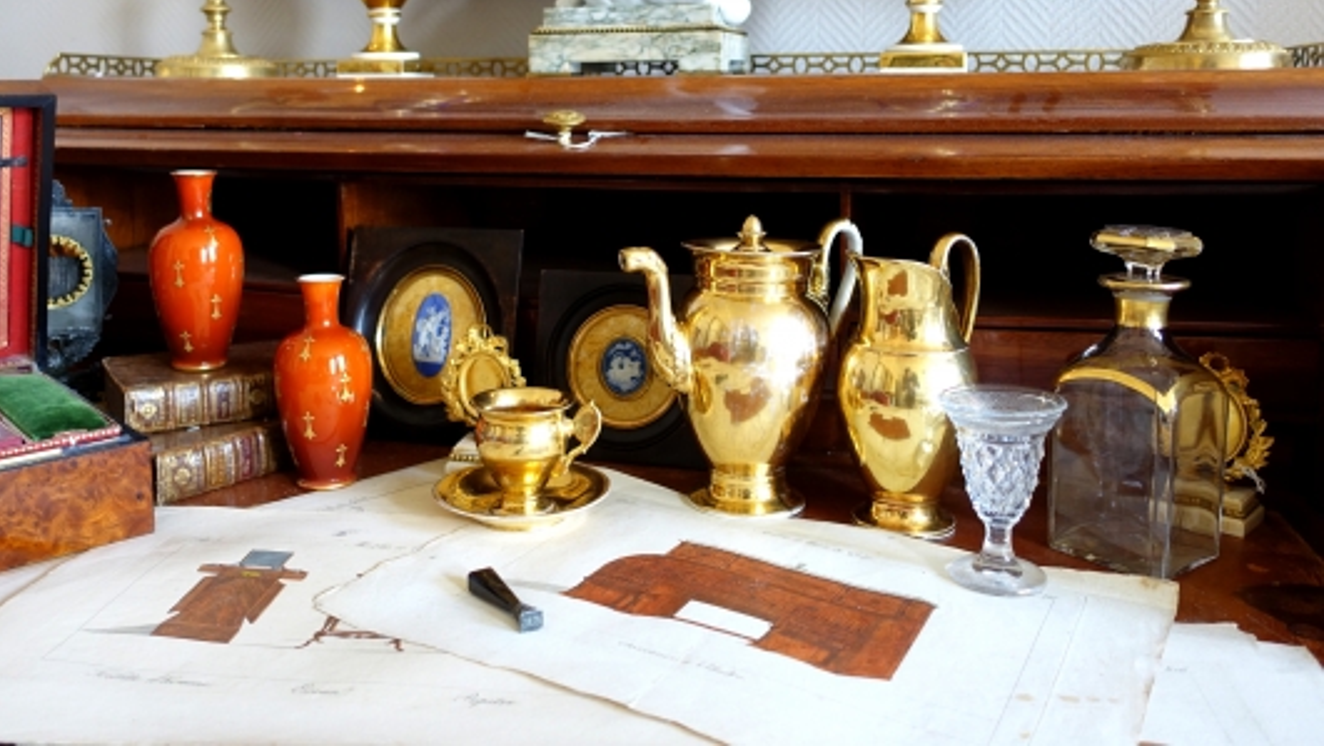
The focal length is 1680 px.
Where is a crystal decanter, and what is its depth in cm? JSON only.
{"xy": [1140, 427], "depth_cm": 118.8}
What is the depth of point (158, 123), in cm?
151.4
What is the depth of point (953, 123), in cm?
127.0
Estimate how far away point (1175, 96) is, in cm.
123.3
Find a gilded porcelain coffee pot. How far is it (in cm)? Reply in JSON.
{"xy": [746, 355], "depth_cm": 123.5}
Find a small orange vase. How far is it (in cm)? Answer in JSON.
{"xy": [325, 390], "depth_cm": 128.1}
